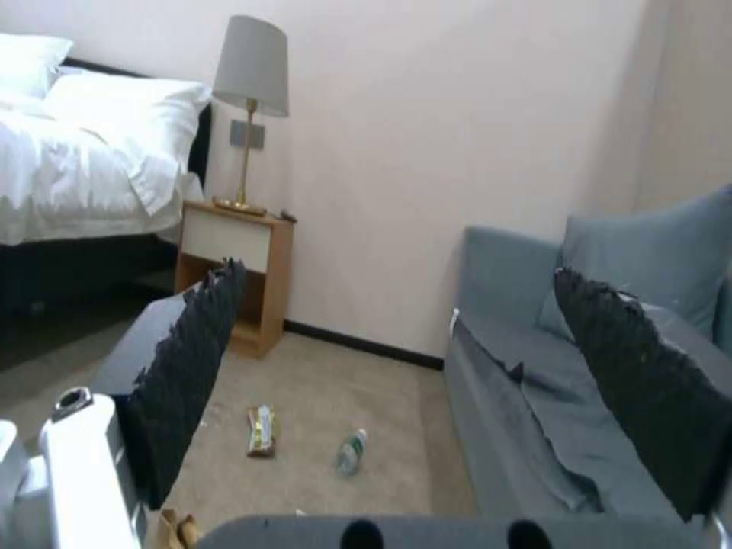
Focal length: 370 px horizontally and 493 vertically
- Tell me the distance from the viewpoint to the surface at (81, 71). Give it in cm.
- It's roughly 177.0cm from the lens.
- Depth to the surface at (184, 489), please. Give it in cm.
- About 85.6cm from the camera.
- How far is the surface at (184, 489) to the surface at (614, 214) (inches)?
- approx 77.2in
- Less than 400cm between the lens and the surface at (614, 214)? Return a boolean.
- true
